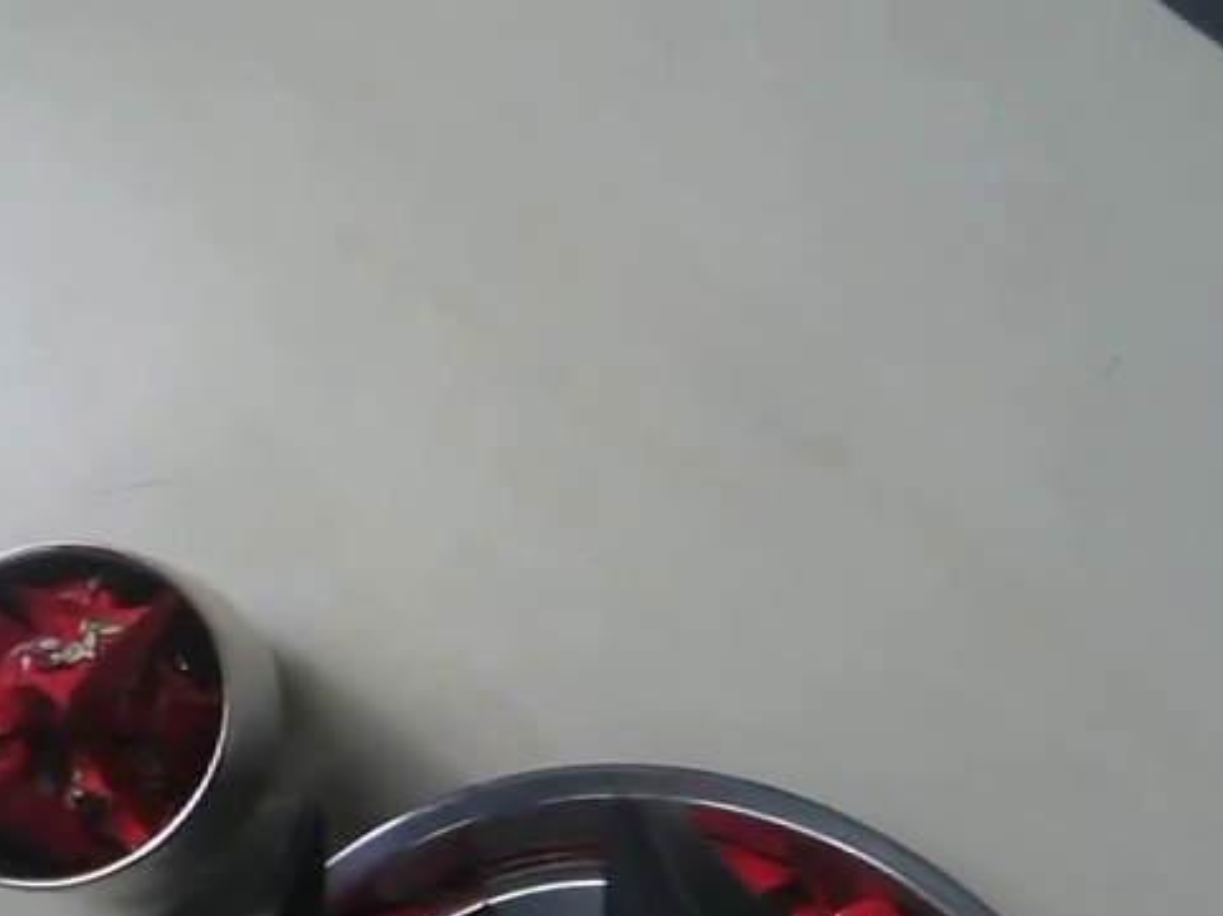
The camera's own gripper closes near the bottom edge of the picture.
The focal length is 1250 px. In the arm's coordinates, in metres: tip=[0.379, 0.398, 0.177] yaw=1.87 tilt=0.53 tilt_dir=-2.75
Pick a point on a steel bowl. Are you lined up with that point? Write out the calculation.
Steel bowl: at (508, 848)
Spot straight below the gripper: (491, 826)
Gap right in the image ≈ 0.003 m
Gap up in the image ≈ -0.006 m
Image right, in the arm's axes = (cos(yaw), sin(yaw)) = (cos(1.87), sin(1.87)) = (-0.295, 0.956)
Image up, in the arm's axes = (-sin(yaw), cos(yaw)) = (-0.956, -0.295)
Move = gap right × image right + gap up × image up = 0.003 × (-0.295, 0.956) + (-0.006) × (-0.956, -0.295) = (0.005, 0.005) m
Target = tip + move = (0.379, 0.398) + (0.005, 0.005) = (0.384, 0.403) m
Length of the move = √(0.005² + 0.005²) = 0.007 m
Lined up (within 0.02 m)? 0.007 < 0.02, so yes
